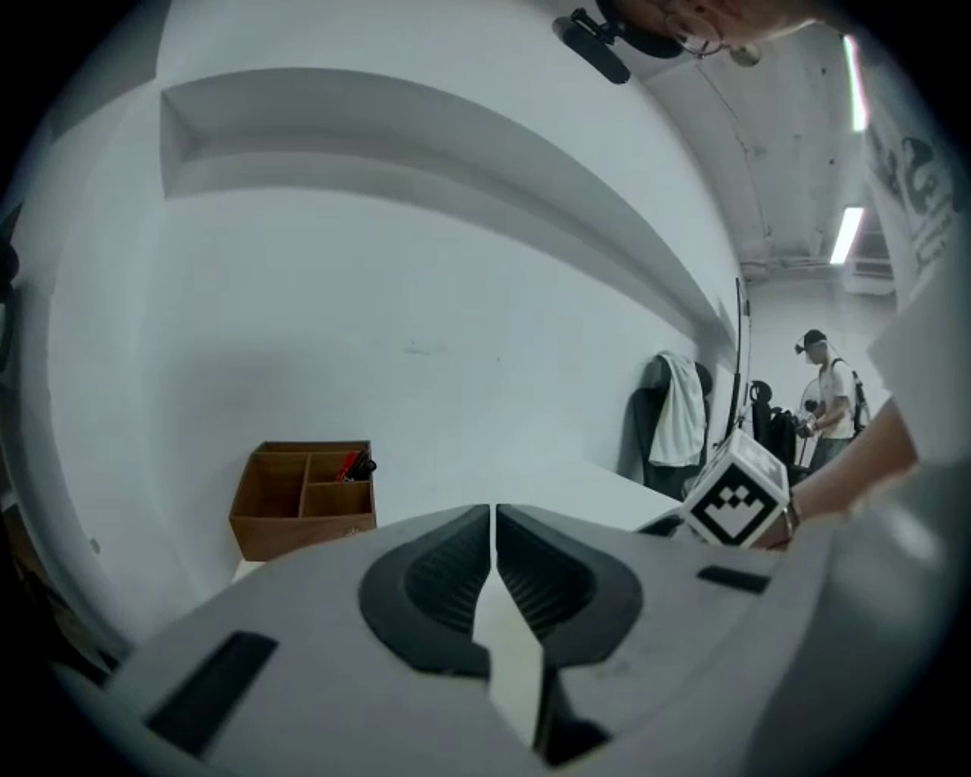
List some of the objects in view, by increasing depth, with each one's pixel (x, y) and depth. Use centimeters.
white cloth: [678, 437]; 70.9 cm
black chair: [648, 401]; 79.0 cm

